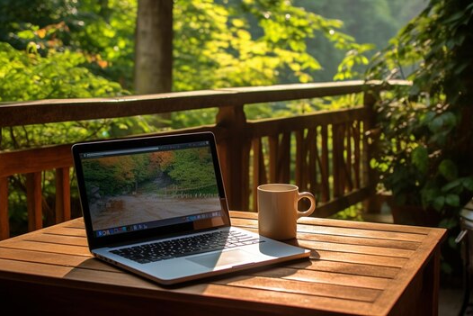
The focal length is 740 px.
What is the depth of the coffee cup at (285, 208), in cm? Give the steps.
Edge pixels: (256, 205), (316, 205)
True size: about 14.2 cm
Size in pixels = 316 - 256 = 60 px
Distance from the camera = focal length * true size / size in pixels = 740 * 14.2 / 60 = 175.1 cm
